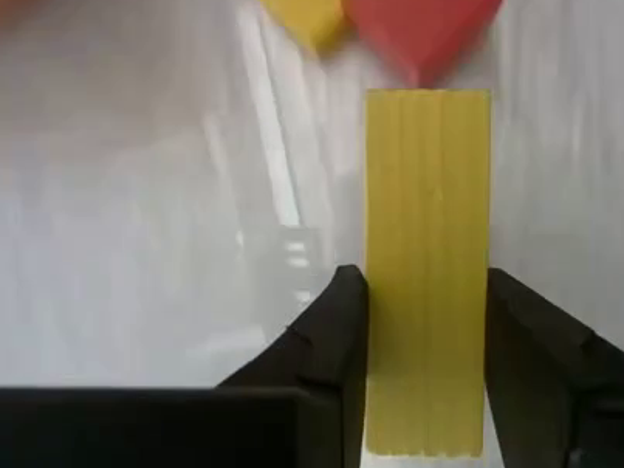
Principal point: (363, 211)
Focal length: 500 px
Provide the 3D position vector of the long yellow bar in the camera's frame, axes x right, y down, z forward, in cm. (1.2, -0.1, 9.4)
